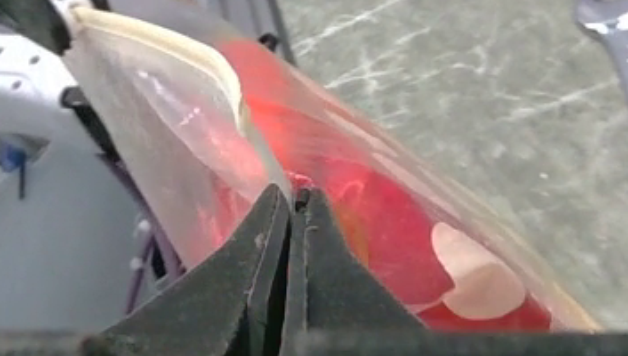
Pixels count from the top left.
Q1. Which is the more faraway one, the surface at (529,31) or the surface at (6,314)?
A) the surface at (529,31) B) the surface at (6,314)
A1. B) the surface at (6,314)

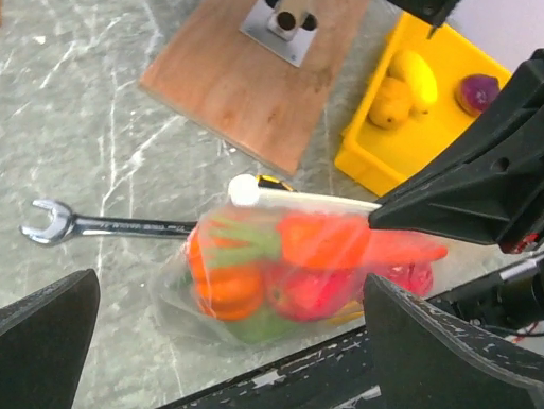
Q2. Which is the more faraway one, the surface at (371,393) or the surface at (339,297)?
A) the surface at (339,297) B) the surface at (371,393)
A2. B) the surface at (371,393)

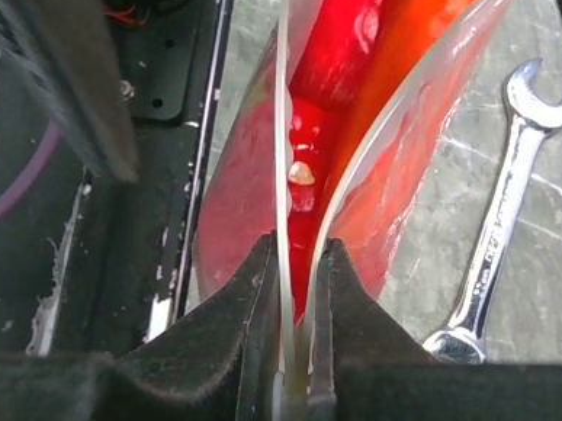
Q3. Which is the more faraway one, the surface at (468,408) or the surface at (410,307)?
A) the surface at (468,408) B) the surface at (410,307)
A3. B) the surface at (410,307)

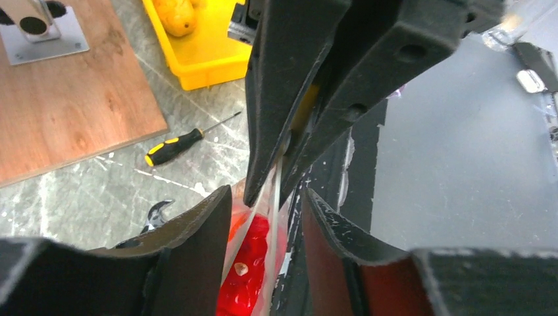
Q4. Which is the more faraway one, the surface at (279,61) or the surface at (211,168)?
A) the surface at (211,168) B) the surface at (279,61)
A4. A) the surface at (211,168)

